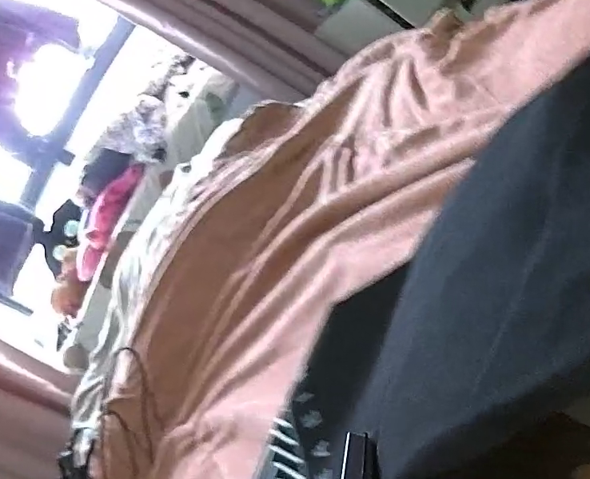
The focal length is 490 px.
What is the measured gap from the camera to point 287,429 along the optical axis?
232mm

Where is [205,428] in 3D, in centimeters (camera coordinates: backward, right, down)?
(-48.0, -9.8, 19.1)

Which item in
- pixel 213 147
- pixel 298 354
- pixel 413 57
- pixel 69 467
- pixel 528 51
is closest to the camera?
pixel 528 51

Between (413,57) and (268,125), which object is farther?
(268,125)

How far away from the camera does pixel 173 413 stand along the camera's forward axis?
0.593 meters

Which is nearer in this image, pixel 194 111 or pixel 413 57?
pixel 413 57

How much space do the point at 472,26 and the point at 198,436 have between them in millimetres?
481

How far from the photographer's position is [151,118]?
156.9cm

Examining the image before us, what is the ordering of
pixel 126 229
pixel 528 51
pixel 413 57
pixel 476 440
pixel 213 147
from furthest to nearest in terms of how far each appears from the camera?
pixel 126 229, pixel 213 147, pixel 413 57, pixel 528 51, pixel 476 440

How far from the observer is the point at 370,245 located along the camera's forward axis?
0.328m

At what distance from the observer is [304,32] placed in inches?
56.98

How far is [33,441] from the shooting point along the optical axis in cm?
139.4

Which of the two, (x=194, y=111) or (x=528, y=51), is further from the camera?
(x=194, y=111)

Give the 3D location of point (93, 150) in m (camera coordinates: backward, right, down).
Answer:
(-1.626, -0.713, -0.329)

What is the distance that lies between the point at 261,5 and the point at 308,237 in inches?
47.71

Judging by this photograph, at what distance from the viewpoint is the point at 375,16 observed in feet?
3.732

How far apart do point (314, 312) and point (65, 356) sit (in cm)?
141.1

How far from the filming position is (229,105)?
5.055 feet

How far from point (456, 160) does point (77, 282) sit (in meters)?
1.789

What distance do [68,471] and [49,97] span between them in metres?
1.730

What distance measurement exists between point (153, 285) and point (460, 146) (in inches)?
20.63

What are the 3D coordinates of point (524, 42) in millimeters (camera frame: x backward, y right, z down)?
(-293, 148, -141)

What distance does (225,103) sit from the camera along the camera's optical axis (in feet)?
5.053
